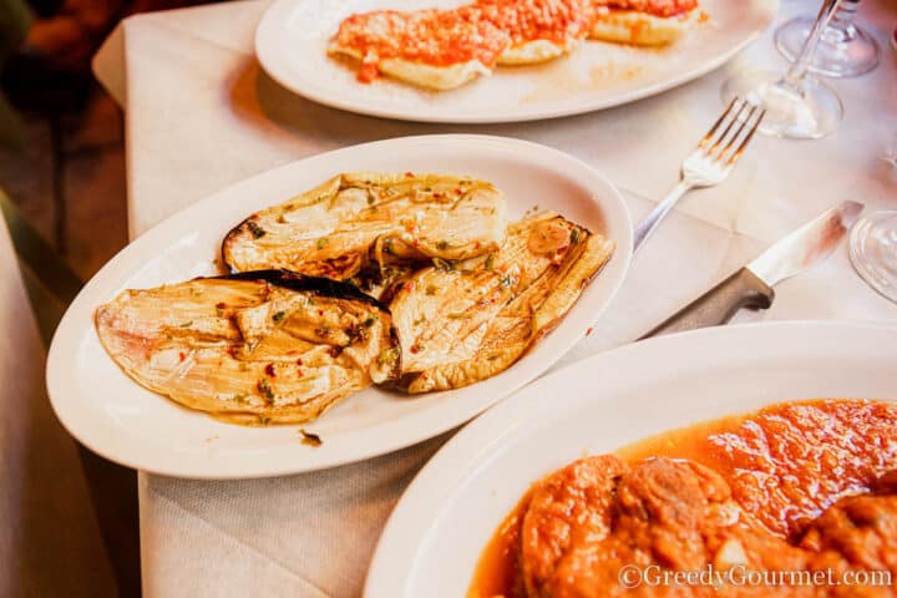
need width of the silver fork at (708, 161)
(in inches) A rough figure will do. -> 1 inch
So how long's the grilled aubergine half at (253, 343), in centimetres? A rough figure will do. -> 14 centimetres
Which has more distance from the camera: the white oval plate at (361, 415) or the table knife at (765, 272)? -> The table knife
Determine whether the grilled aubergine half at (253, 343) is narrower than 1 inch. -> No
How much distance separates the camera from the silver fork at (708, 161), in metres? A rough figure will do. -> 0.60 metres
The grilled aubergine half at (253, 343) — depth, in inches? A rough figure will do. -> 18 inches
